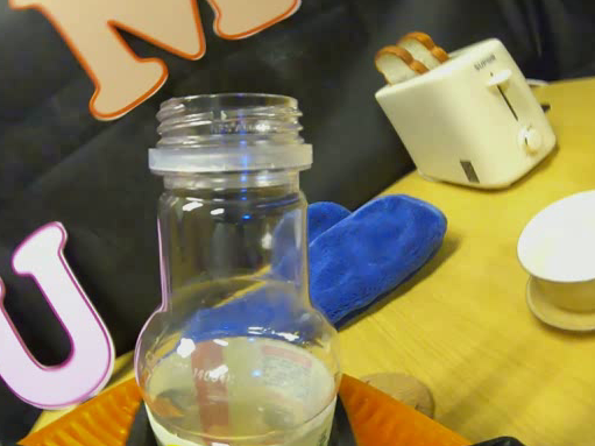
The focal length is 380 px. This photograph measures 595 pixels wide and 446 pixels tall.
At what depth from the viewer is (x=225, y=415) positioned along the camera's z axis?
0.083 meters

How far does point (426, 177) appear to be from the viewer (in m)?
0.512

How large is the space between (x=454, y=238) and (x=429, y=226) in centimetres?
5.8

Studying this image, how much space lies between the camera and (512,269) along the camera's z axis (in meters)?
0.260

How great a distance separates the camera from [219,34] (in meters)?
0.445

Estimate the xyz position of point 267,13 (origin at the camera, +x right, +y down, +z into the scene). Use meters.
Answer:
(-0.032, -0.338, 0.452)

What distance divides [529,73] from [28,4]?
0.861m

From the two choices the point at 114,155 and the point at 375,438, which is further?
the point at 114,155

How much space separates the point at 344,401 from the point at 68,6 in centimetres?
58.9

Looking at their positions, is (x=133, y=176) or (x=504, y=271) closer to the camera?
(x=504, y=271)

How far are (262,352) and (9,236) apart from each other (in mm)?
535

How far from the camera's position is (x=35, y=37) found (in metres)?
0.363

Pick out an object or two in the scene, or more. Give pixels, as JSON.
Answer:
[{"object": "clear water bottle", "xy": [235, 303]}, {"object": "white teacup", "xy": [585, 247]}]

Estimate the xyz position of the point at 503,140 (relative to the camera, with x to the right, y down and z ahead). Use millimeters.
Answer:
(214, -93, 332)

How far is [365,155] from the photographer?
53.1 cm

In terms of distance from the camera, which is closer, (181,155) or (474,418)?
(181,155)

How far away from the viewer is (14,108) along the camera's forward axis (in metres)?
0.385

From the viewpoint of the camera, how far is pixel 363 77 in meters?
0.507
